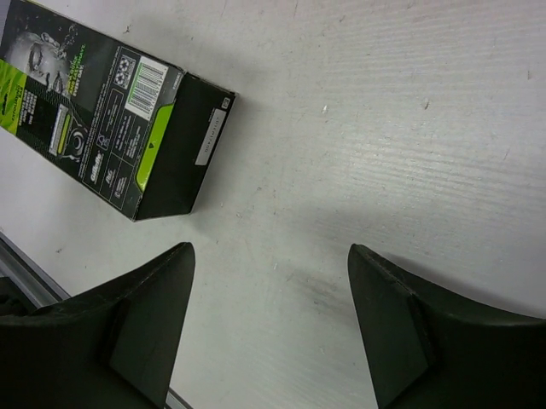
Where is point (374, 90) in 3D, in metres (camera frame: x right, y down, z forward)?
(0.052, -0.057, 0.171)

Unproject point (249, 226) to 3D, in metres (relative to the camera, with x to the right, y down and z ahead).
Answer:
(-0.014, 0.015, 0.216)

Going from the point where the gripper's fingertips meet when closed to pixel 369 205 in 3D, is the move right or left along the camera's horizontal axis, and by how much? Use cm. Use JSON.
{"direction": "right", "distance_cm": 5.2}

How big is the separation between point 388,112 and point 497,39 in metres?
0.051

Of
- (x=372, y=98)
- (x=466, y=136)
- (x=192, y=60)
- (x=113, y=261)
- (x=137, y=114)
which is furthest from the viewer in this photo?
(x=113, y=261)

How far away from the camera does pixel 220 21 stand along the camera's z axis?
245 mm

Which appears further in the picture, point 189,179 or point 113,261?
point 113,261

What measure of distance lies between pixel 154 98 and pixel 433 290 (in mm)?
174

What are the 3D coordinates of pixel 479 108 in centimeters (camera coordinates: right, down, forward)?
(8.9, -4.0, 14.1)

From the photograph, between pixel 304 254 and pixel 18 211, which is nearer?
pixel 304 254

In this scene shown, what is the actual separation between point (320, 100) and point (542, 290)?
5.27 inches

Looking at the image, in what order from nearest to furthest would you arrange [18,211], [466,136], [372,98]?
[466,136] < [372,98] < [18,211]

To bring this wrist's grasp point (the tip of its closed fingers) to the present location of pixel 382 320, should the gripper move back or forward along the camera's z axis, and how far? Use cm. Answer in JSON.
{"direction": "back", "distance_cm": 4.7}

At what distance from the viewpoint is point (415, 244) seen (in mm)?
154

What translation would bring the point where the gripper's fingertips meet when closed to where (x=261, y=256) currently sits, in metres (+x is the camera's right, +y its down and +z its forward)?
(-0.003, 0.014, 0.059)

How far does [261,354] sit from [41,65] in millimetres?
250

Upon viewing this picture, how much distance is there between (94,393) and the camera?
2.80 inches

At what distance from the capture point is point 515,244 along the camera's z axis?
0.131 meters

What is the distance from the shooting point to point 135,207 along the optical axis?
0.670 ft

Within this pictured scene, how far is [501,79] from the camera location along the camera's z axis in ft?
0.450

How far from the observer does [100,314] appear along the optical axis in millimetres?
71

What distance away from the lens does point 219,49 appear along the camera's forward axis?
9.61 inches

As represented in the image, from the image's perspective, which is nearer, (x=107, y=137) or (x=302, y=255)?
(x=302, y=255)

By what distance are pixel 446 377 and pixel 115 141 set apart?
20.8 cm

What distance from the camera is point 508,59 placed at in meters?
0.136

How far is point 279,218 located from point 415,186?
3.12 inches

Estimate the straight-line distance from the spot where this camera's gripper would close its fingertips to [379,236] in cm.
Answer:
5.8
